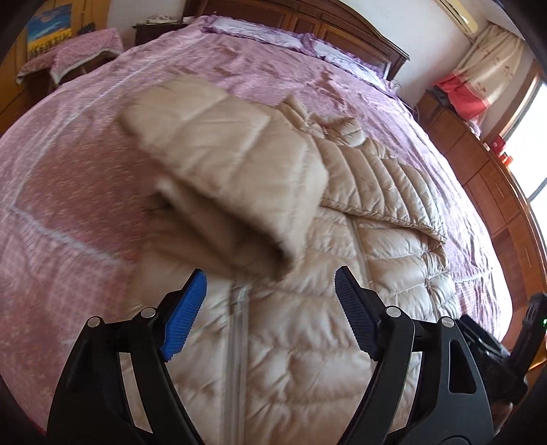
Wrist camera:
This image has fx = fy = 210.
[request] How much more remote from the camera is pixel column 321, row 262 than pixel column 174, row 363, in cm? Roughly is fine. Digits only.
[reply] 8
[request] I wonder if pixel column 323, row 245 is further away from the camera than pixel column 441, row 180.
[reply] No
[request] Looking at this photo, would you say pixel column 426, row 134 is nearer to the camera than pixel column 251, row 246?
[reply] No
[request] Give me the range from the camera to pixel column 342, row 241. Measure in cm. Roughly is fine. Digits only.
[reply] 22
